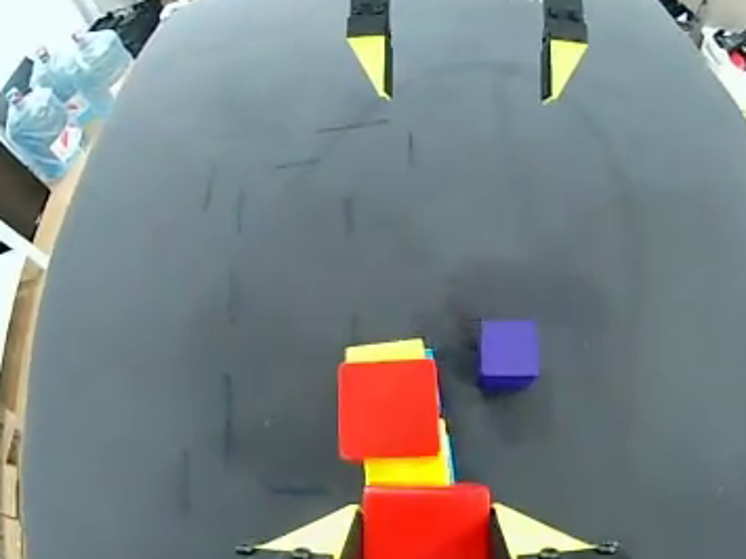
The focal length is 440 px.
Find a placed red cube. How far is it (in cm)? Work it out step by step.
Location: (389, 408)
Opposite edges: (339, 409), (440, 409)
Size in pixels = 440 - 339 = 101 px
Actual size: about 3.0 cm
Distance = focal length * actual size / size in pixels = 440 * 3.0 / 101 = 13.1 cm
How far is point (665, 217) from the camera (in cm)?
28.6
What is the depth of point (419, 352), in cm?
17.3
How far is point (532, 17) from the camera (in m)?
0.368
